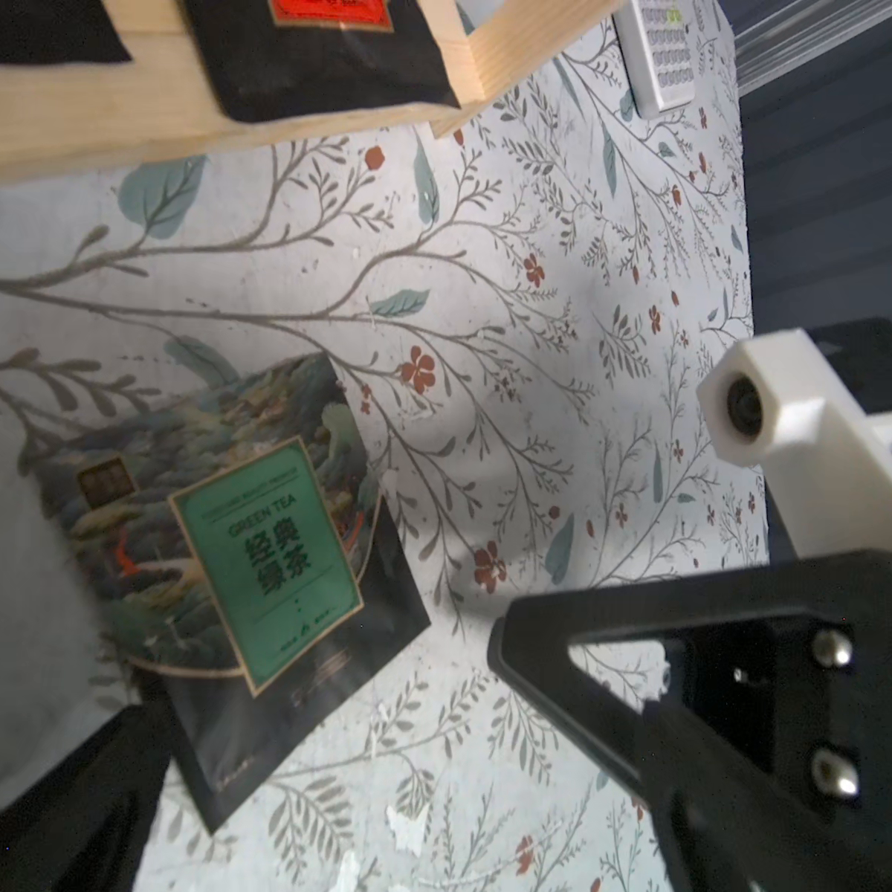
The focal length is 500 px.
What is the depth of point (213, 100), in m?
0.107
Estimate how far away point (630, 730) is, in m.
0.106
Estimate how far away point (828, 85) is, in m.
0.477
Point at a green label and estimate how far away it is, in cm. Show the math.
Position in the image: (256, 522)
Endpoints: (234, 467), (310, 644)
Size in pixels = √((310 − 234)² + (644 − 467)²) = 193 px
Real size ≈ 5.0 cm
Depth = focal length × real size / size in pixels = 500 × 5.0 / 193 = 13.0 cm
